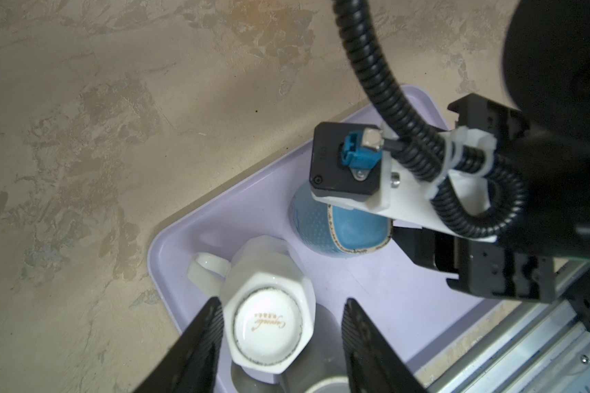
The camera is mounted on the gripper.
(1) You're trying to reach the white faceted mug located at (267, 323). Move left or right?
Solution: Left.
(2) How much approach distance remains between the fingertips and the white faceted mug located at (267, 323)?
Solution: Approximately 1.2 inches.
